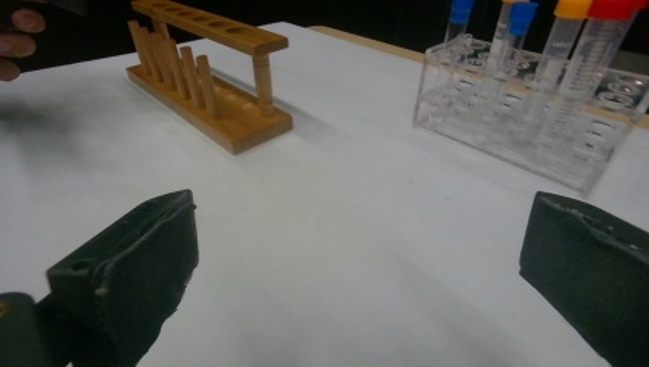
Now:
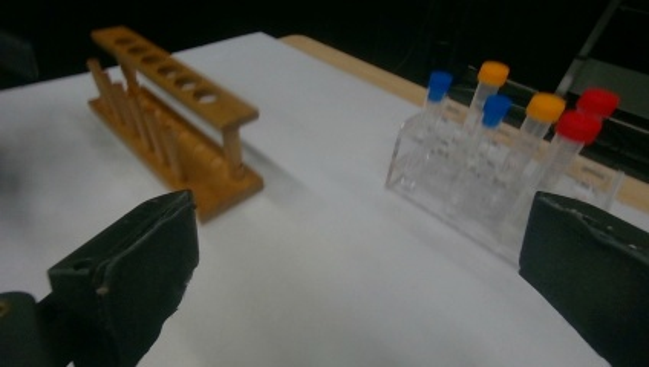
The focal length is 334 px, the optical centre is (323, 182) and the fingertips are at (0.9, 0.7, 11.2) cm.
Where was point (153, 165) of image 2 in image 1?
[188, 110]
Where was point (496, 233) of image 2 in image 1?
[532, 154]
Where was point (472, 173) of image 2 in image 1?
[501, 94]
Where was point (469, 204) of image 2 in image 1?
[500, 126]
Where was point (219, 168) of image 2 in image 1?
[250, 109]
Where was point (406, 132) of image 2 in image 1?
[430, 60]
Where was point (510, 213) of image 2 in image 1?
[545, 130]
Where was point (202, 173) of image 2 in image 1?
[235, 112]
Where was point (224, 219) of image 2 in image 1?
[255, 150]
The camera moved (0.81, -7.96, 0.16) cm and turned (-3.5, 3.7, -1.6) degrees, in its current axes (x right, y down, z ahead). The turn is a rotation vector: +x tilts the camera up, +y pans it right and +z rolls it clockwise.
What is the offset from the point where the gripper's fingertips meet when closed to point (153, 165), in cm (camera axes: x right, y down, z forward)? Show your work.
Match in image 1: (188, 110)
Lens distortion: small
With the camera's turn undone = (188, 110) rotated by (3.5, -3.7, 1.6) degrees = (162, 82)
Shift in y = 82 − 165 = -83 px
Pixels from centre = 82 − 182 = -100 px
Depth = (focal length × move down − pixels from centre × move ahead) ÷ shift = (334 × (-7.96) − (-100) × 0.16) ÷ (-83) = (-2658.64 − (-16)) ÷ (-83) = -2642.64 ÷ (-83) = 31.8 cm
Right of the camera = (x − centre x) × depth ÷ focal length = (153 − 323) × 31.8 ÷ 334 = -16.2 cm
Down from the camera = (y − centre y) × depth ÷ focal length = (165 − 182) × 31.8 ÷ 334 = -1.6 cm
Offset = (right, down, depth) − fingertips = (-16.2, -1.6, 31.8) − (0.9, 0.7, 11.2) = (-17.1, -2.3, 20.6) cm
Between the fingers? no
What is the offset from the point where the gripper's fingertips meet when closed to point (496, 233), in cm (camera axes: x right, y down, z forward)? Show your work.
Match in image 1: (532, 154)
Lens distortion: small
With the camera's turn undone = (532, 154) rotated by (3.5, -3.7, 1.6) degrees = (505, 140)
Shift in y = 140 − 233 = -93 px
Pixels from centre = 140 − 182 = -42 px
Depth = (focal length × move down − pixels from centre × move ahead) ÷ shift = (334 × (-7.96) − (-42) × 0.16) ÷ (-93) = (-2658.64 − (-6.72)) ÷ (-93) = -2651.92 ÷ (-93) = 28.5 cm
Right of the camera = (x − centre x) × depth ÷ focal length = (496 − 323) × 28.5 ÷ 334 = 14.8 cm
Down from the camera = (y − centre y) × depth ÷ focal length = (233 − 182) × 28.5 ÷ 334 = 4.4 cm
Offset = (right, down, depth) − fingertips = (14.8, 4.4, 28.5) − (0.9, 0.7, 11.2) = (13.9, 3.7, 17.3) cm
Between the fingers? no
